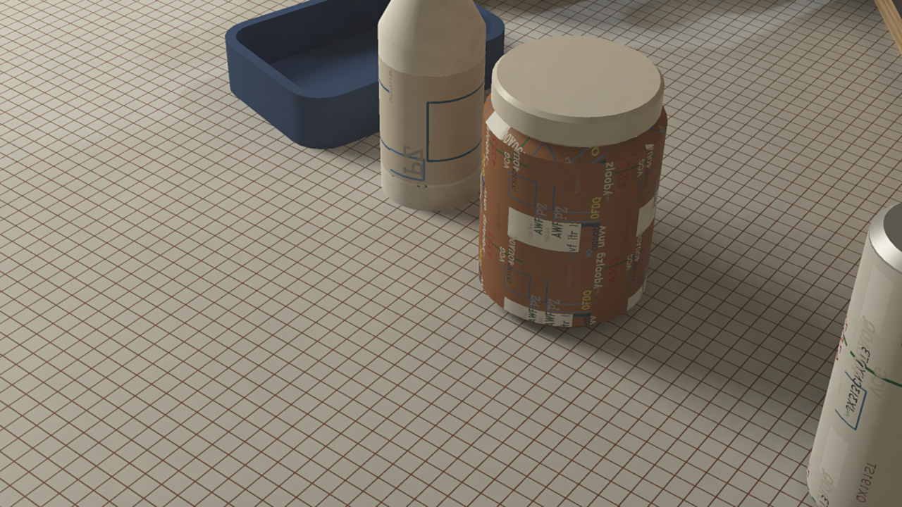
Distance of the jar at (570,179) from the lens?
56.4 centimeters
From the point at (325,68), how far is the point at (516,427)?
32.5 centimeters
dist the point at (657,229) to the jar at (570,179)?
13.6 centimeters
Which of the point at (325,68) and the point at (516,427) is at the greater distance from the camera?
The point at (325,68)
